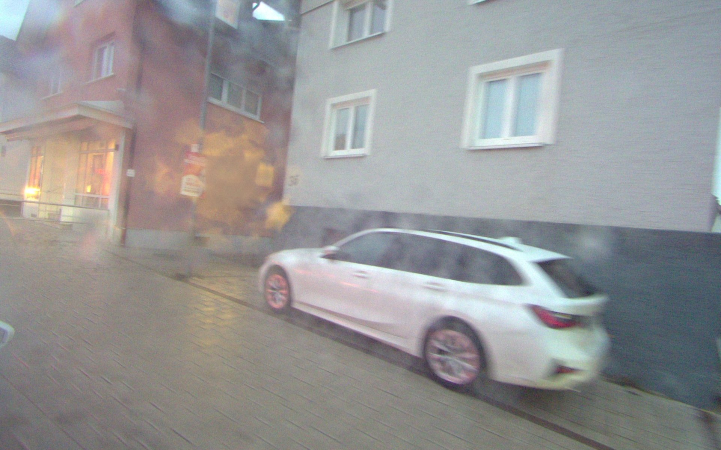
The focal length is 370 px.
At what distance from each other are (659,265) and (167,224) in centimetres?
1232

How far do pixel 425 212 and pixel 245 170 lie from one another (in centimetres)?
987

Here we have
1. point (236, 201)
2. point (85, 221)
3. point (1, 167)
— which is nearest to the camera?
point (85, 221)

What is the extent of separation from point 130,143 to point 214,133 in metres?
2.79

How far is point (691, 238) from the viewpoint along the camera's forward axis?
162 inches

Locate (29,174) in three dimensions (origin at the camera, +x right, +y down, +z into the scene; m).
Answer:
(-13.83, -2.43, 15.39)

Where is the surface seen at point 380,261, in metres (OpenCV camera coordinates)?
(0.20, 0.29, 4.21)

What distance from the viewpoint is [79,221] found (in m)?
12.2

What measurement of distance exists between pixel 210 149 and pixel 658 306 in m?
12.7

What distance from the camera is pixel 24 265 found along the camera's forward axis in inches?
265

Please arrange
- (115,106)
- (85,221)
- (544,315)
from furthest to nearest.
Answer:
(85,221)
(115,106)
(544,315)

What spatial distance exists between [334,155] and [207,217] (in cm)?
696

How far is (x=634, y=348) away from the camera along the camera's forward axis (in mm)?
4342

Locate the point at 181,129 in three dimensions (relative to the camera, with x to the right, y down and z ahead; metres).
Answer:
(-5.82, -3.28, 11.94)

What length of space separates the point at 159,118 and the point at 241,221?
436 cm

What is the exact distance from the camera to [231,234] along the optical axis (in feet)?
45.4

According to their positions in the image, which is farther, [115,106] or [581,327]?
[115,106]

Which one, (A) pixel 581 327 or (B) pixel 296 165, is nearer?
(A) pixel 581 327

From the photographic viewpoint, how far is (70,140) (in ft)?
39.5

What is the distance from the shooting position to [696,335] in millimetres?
4020

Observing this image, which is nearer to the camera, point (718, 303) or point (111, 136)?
point (718, 303)

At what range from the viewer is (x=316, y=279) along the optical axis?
189 inches

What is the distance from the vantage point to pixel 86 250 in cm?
898
